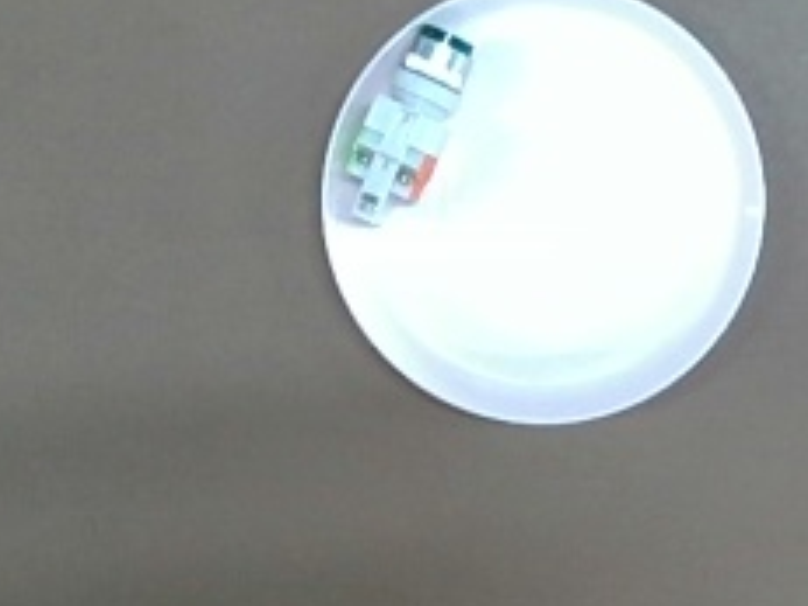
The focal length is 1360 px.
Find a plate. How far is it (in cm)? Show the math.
Location: (571, 257)
Endpoints: (323, 201), (764, 201)
Size in pixels = 764 - 323 = 441 px
Actual size ≈ 18.4 cm
Depth = focal length · actual size / size in pixels = 1360 · 18.4 / 441 = 56.7 cm
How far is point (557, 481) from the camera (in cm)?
59.2
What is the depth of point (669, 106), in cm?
57.3
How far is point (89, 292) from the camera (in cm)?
58.2
